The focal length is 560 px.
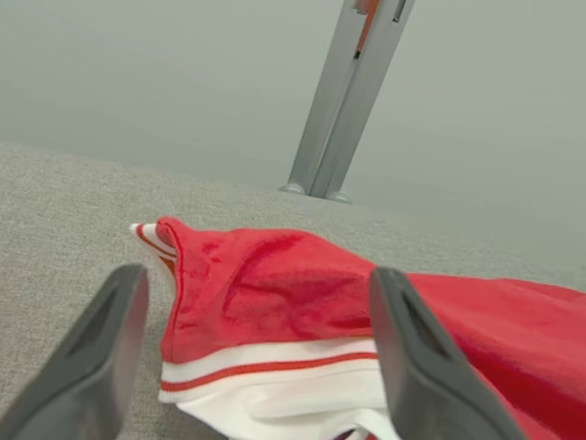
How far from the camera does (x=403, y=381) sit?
0.274ft

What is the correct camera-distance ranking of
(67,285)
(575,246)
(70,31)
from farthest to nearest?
(575,246)
(70,31)
(67,285)

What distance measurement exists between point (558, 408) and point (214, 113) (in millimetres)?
550

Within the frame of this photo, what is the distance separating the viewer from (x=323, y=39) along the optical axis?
26.03 inches

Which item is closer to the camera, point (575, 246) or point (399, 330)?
point (399, 330)

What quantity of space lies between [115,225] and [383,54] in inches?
18.35

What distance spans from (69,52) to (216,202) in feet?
1.19

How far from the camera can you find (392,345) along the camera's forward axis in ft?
0.30

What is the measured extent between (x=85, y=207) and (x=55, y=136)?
396mm

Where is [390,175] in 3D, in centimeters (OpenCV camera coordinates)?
(12.8, -5.8, 76.4)

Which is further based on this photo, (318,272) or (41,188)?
(41,188)

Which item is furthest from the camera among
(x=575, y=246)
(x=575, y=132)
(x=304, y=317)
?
(x=575, y=246)

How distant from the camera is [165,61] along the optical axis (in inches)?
25.37

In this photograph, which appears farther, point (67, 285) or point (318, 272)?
point (67, 285)

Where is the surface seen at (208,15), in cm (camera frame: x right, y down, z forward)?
(-9.4, -22.6, 62.8)

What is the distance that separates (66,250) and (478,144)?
606mm

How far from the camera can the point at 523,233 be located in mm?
838

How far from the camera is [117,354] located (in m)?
0.08

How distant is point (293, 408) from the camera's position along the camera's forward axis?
0.19 m

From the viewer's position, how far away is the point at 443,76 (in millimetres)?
704

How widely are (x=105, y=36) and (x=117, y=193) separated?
1.123 ft

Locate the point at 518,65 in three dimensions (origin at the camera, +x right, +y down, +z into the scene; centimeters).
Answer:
(27.0, -18.5, 71.2)

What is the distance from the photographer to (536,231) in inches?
32.98
